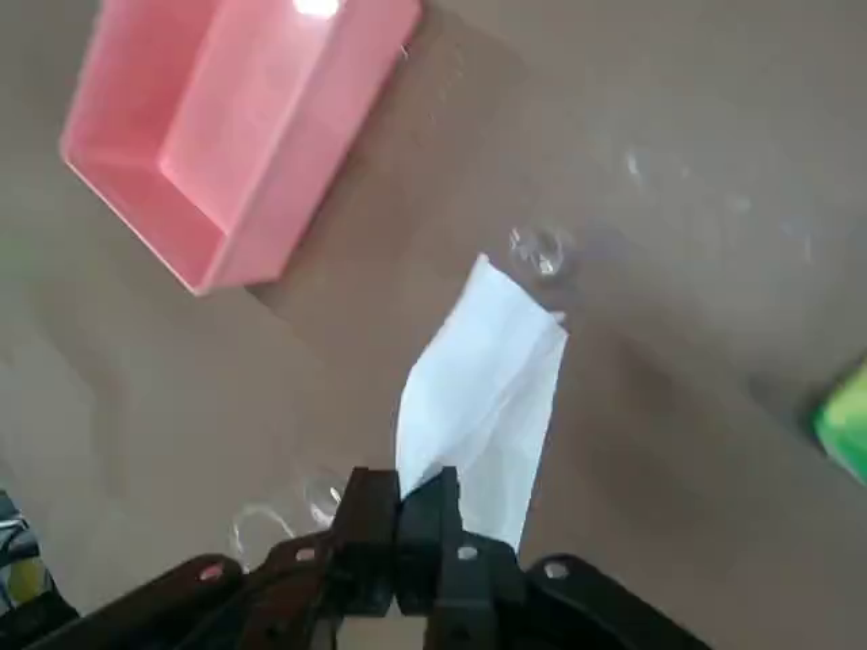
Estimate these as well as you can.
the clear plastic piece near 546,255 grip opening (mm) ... 54
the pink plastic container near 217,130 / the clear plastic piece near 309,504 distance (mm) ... 418
